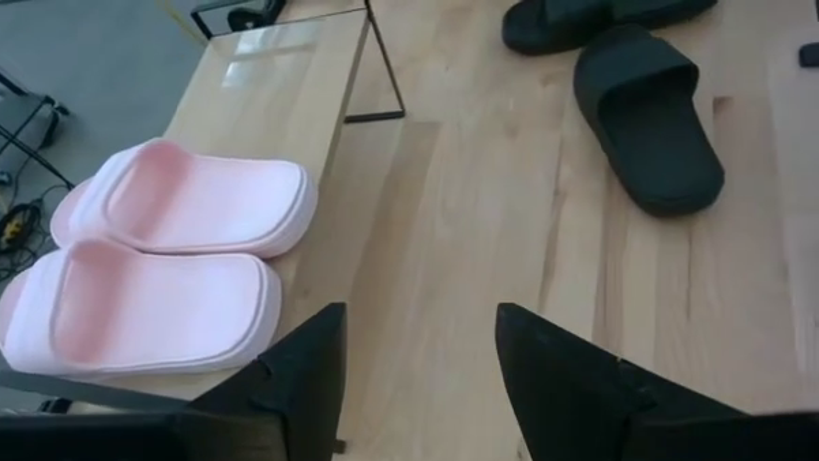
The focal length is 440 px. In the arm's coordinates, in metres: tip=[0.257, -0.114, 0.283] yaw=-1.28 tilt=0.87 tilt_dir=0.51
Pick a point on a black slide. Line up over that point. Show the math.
Black slide: at (635, 75)
Going straight down, the gripper lands at: (489, 439)
Error right in the picture ≈ 0.176 m
Error up in the picture ≈ 0.313 m
Picture right, in the arm's axes = (cos(yaw), sin(yaw)) = (cos(-1.28), sin(-1.28)) = (0.287, -0.958)
Picture up, in the arm's axes = (-sin(yaw), cos(yaw)) = (0.958, 0.287)
Move = error right * picture right + error up * picture up = 0.176 * (0.287, -0.958) + 0.313 * (0.958, 0.287) = (0.350, -0.079) m
Goal = tip + move = (0.257, -0.114) + (0.350, -0.079) = (0.607, -0.193) m
Distance to move = sqrt(0.350^2 + (-0.079)^2) = 0.359 m
Lined up before moving (within 0.02 m)? 0.359 >= 0.02, so no
